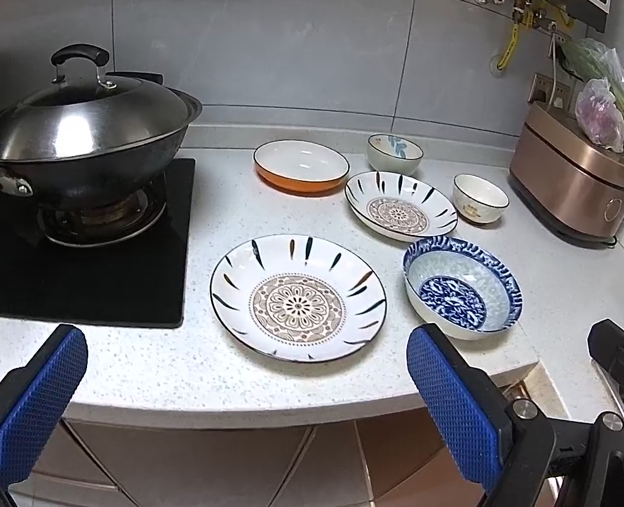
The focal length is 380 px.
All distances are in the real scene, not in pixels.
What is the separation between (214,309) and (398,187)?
429 mm

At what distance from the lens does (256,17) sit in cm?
58.8

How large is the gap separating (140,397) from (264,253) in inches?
8.76

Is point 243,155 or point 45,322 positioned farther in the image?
point 243,155

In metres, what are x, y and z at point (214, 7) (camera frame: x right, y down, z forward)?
(-0.159, -0.443, 0.558)

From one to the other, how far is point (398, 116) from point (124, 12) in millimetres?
607

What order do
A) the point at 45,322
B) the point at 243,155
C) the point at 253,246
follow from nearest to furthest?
the point at 45,322
the point at 253,246
the point at 243,155

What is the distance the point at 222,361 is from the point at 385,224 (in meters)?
0.34

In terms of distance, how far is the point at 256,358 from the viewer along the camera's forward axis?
358 millimetres

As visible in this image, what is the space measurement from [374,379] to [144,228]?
343 millimetres

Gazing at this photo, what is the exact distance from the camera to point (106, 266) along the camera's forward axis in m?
0.40

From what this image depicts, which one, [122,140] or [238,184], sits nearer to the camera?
[122,140]

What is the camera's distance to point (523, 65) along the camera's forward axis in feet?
2.46

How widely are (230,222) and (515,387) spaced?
45.4 centimetres

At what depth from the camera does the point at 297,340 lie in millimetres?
375

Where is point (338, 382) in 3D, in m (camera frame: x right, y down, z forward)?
(0.029, 0.125, 0.352)

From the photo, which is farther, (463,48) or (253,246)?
(463,48)

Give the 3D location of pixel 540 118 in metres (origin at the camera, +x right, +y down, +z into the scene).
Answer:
(0.533, -0.281, 0.701)

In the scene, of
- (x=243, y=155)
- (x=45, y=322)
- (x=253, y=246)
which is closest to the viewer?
(x=45, y=322)

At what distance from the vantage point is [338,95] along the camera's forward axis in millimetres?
726

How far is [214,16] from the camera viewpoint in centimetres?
56.9

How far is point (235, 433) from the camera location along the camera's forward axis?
36.2cm

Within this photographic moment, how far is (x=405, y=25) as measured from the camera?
2.131 feet
